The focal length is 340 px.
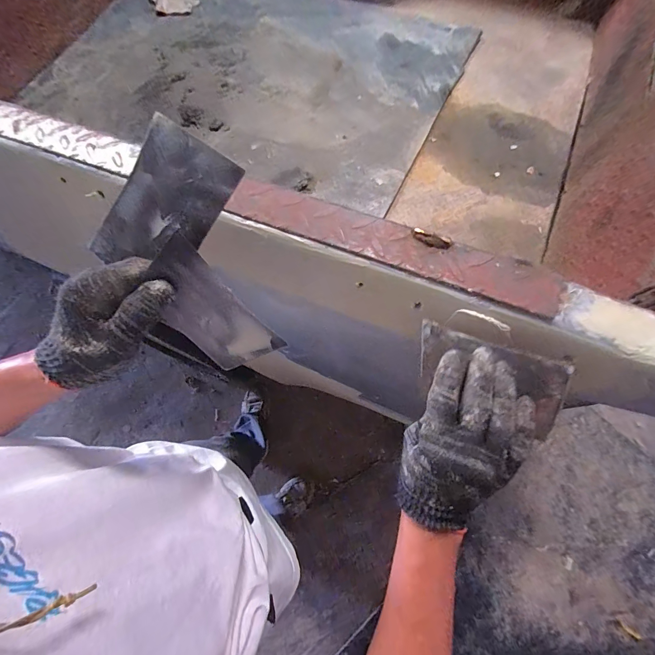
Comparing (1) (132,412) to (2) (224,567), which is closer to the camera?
(2) (224,567)

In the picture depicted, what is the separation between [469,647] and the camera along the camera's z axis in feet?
3.773

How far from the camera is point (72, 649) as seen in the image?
0.190m

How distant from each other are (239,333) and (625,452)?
1.583 meters

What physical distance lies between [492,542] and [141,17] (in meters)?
2.133

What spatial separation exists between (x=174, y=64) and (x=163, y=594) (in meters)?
1.273

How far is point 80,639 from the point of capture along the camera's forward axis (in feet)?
0.643

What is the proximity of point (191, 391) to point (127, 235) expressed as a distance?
1.218m

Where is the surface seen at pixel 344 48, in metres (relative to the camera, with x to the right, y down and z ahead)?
(0.051, -0.855, 1.051)

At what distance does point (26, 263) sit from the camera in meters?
1.298

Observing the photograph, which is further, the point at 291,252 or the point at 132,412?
the point at 132,412

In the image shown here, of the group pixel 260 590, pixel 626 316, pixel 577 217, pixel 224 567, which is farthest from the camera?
pixel 577 217

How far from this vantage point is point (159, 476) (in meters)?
0.352

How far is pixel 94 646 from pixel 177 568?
10.0 centimetres

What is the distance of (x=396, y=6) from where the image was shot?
3.652ft

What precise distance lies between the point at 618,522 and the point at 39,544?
1635 mm

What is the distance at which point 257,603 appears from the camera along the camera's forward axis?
38.3cm

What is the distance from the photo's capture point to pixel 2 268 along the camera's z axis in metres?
1.295

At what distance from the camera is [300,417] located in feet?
4.536

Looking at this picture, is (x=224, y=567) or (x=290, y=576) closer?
(x=224, y=567)

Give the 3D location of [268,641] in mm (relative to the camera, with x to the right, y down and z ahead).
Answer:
(-198, 1044, 1139)

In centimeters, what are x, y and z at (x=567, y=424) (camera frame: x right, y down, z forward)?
(93.4, 38.0, 133.6)

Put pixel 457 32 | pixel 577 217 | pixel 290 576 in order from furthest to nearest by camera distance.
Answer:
pixel 457 32, pixel 577 217, pixel 290 576
